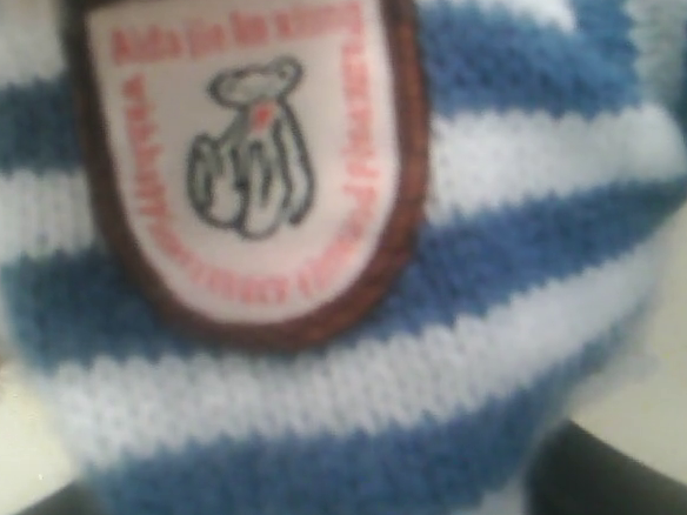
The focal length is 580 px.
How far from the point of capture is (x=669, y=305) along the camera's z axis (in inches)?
8.49

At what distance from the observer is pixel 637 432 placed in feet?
0.743

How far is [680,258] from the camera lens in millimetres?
213

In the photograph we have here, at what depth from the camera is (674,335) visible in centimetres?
21.6

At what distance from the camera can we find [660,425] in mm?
222

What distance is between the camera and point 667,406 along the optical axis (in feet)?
0.722

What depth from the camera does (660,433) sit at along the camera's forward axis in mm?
223
